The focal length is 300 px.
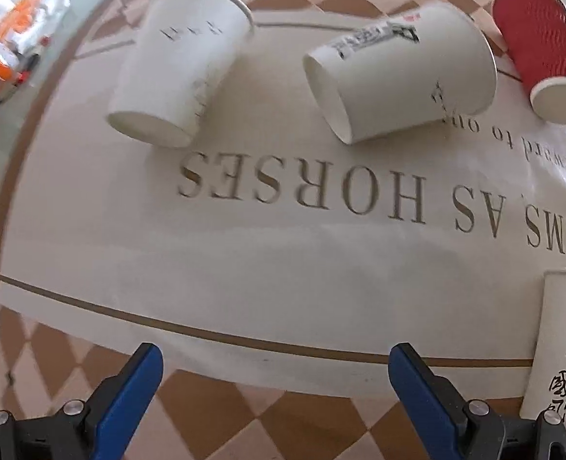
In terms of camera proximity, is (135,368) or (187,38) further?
(187,38)

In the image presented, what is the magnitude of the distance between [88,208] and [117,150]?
0.045m

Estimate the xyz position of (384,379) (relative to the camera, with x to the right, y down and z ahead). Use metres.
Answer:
(0.054, 0.077, 0.135)

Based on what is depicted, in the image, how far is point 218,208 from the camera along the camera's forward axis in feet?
0.536

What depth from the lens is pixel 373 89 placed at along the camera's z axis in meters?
0.121

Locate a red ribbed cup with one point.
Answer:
[543,54]

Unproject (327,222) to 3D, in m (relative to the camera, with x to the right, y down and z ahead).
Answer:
(0.023, -0.004, 0.157)

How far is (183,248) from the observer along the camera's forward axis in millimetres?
159

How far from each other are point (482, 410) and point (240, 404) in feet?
0.391

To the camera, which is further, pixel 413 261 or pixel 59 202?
pixel 59 202

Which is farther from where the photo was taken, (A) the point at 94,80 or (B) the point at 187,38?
(A) the point at 94,80

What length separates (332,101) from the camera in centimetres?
14.4

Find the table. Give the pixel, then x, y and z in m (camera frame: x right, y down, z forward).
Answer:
[320,248], at (0.020, 0.009, 0.154)

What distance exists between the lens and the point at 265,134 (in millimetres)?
173

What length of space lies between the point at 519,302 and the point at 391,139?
12.9 centimetres

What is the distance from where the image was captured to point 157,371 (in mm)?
102

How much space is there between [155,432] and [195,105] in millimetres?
187

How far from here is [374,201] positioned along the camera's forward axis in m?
0.158

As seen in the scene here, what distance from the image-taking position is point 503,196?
15.4 cm
